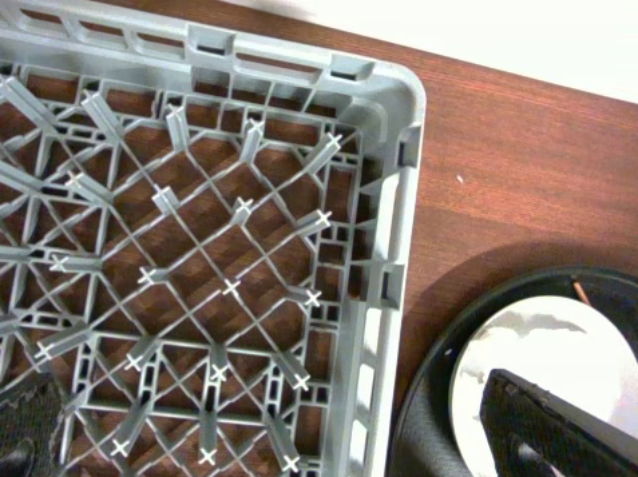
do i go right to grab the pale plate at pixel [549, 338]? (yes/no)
Yes
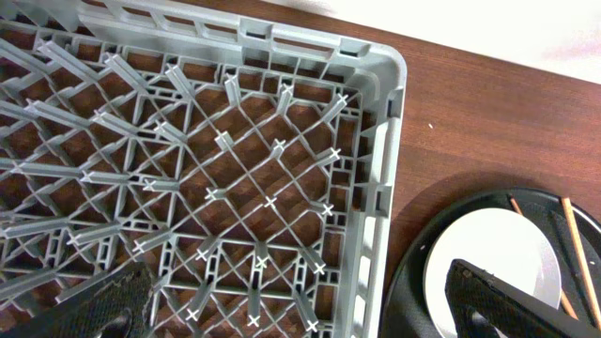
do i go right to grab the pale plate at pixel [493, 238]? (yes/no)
Yes
